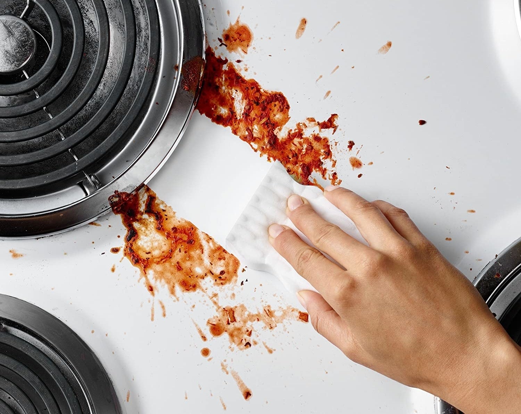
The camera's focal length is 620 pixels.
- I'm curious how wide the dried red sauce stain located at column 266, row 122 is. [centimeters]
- 3.9 cm
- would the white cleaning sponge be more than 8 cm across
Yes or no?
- No
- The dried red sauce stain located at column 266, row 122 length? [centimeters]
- 11.1 cm
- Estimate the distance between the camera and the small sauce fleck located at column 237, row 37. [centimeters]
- 40.0 cm
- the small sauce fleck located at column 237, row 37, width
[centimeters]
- 2.2 cm
